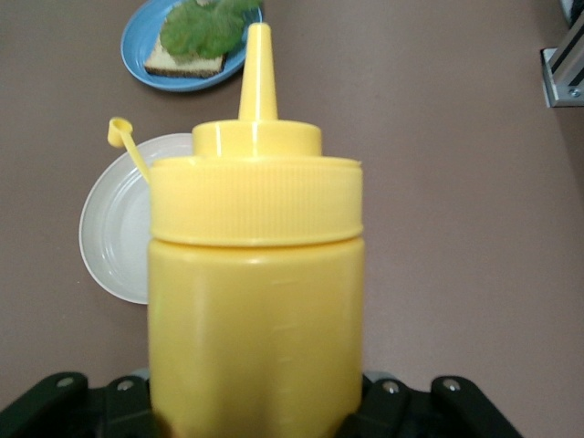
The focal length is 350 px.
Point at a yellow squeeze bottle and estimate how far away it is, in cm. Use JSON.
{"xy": [256, 250], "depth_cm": 7.8}
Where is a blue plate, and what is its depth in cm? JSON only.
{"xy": [142, 29], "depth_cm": 50.1}
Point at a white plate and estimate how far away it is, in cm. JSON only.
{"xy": [114, 225], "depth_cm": 39.6}
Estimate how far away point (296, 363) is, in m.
0.081
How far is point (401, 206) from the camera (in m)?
0.375
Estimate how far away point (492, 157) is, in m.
0.385
